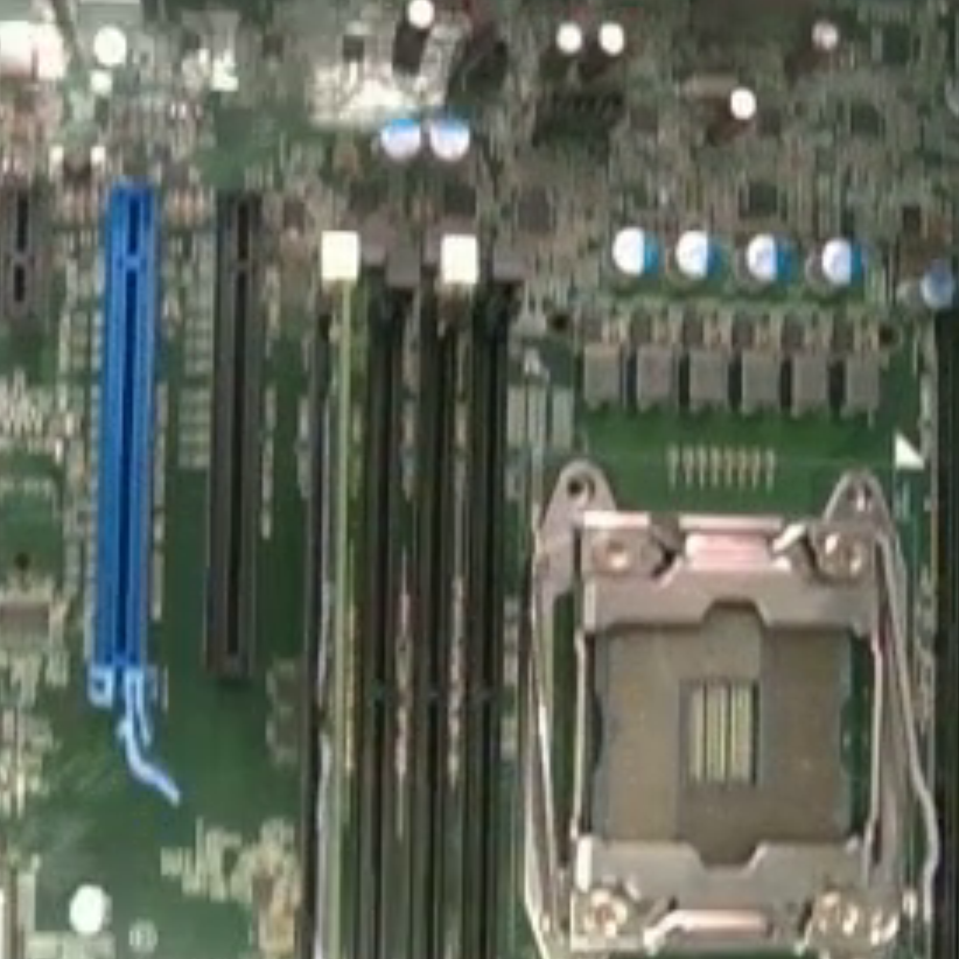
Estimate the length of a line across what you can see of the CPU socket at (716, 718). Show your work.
Actual size ~ 8.4 cm
Opposite edges: (712, 952), (720, 515)
Size in the image = sqrt((720 - 712)**2 + (952 - 515)**2) = 437 px
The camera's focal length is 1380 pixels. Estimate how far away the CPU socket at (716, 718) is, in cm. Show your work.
Depth = focal length * actual size / size in the image = 1380 * 8.4 / 437 = 26.5 cm
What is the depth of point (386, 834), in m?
0.263
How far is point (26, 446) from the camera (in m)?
0.264
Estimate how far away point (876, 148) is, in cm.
27.7
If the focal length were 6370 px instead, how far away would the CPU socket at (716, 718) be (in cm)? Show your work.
Depth = focal length * actual size / size in the image = 6370 * 8.4 / 437 = 122.4 cm
